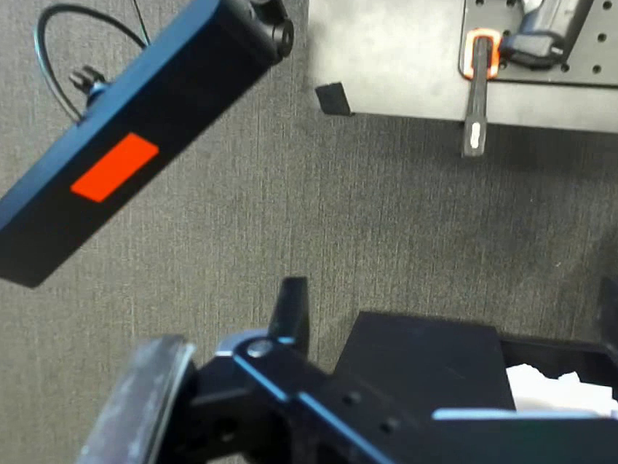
[request] The black bar at (113, 145) closer than the spot at pixel (531, 382)?
[reply] yes
[request] Which one is more distant from the lens: the spot at pixel (435, 226) or the spot at pixel (292, 293)? Answer in a sentence.
[reply] Comparing the spot at pixel (435, 226) with the spot at pixel (292, 293), the object at greater depth is the spot at pixel (435, 226).
[request] whether the spot at pixel (325, 227) is farther from the viewer than the spot at pixel (46, 352)
[reply] no
[request] Is the spot at pixel (565, 282) less than 0.9 metres out from the lens?
[reply] no
